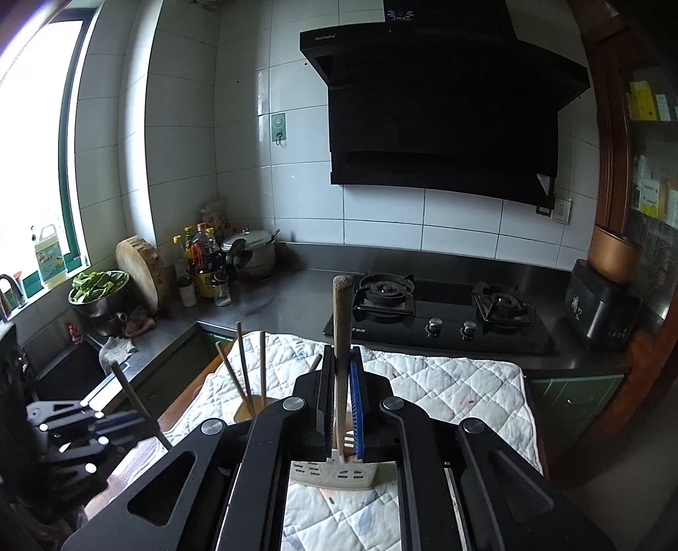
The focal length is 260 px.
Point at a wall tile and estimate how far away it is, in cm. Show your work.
Position in the image: (381, 216)
Opposite edges: (344, 201), (424, 207)
Size in pixels = √((424 − 344)² + (207 − 201)²) = 80 px
Actual size ≈ 32.7 cm
Distance = focal length × actual size ÷ size in pixels = 260 × 32.7 ÷ 80 = 106.3 cm
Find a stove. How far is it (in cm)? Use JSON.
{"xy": [440, 335], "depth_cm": 72.3}
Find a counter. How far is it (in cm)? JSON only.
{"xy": [296, 288], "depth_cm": 101.2}
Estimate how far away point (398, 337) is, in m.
0.728
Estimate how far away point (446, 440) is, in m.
0.068
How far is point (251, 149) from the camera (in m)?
1.039
